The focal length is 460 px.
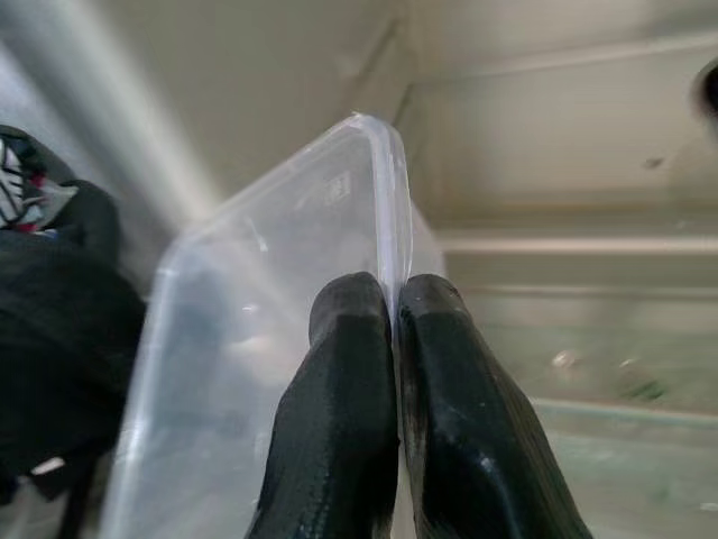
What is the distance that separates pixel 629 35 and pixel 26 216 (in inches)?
34.74

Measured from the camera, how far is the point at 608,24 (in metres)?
0.357

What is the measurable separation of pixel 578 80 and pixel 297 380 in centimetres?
42.0

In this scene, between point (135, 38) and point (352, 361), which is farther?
point (135, 38)

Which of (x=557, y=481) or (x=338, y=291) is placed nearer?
(x=557, y=481)

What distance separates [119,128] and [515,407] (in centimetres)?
15.5

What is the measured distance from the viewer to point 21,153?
780 mm

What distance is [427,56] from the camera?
0.413 m

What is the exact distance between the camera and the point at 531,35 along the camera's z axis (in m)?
0.377

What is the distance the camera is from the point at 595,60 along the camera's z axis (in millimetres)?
375

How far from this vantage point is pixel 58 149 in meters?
0.847

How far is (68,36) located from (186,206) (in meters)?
0.062

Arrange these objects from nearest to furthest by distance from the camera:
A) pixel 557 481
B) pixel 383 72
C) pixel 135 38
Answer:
1. pixel 557 481
2. pixel 135 38
3. pixel 383 72

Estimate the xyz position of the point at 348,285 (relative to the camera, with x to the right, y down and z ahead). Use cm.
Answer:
(-0.2, 0.4, 8.7)

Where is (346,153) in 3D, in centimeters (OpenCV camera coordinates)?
(-0.4, -3.2, 13.0)

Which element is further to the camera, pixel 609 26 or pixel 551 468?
pixel 609 26

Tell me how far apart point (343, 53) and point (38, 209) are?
732 mm

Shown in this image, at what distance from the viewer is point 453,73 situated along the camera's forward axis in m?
0.416

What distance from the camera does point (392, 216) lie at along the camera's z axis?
105 mm

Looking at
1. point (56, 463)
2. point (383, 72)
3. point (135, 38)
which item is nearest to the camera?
point (135, 38)

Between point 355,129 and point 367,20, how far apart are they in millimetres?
236

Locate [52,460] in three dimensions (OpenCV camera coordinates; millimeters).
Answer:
(-374, 239, 549)

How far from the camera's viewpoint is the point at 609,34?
36.0 centimetres
